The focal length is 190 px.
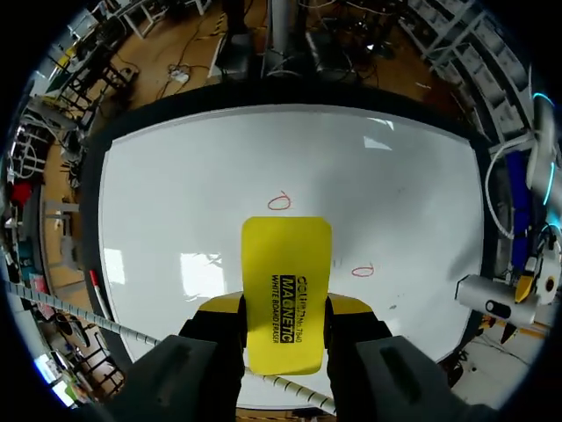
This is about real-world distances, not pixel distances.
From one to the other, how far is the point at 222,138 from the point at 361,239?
0.252 metres

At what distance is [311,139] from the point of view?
0.252m

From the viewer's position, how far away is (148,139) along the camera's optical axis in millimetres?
246

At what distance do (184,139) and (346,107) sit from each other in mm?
268

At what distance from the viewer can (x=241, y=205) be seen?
24.6 centimetres

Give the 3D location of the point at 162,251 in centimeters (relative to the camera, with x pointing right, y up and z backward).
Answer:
(-19.3, -5.7, -23.9)

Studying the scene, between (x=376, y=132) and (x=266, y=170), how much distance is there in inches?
7.48

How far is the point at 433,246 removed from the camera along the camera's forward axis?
25.2 cm

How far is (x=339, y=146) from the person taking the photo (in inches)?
9.95

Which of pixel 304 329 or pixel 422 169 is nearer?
pixel 304 329

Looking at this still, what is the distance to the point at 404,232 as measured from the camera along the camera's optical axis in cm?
25.1

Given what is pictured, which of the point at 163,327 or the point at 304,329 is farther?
the point at 163,327

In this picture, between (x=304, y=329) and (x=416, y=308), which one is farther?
(x=416, y=308)

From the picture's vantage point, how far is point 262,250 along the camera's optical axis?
88 millimetres

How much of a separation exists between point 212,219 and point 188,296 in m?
0.129

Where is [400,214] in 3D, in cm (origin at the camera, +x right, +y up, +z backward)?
(18.2, 0.1, -25.2)

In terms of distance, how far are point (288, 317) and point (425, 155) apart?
0.351 metres

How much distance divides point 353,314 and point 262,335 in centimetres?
5.2

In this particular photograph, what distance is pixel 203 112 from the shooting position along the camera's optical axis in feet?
0.822

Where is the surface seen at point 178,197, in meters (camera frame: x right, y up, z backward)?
(-0.160, 0.027, -0.243)

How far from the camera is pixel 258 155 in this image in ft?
0.817
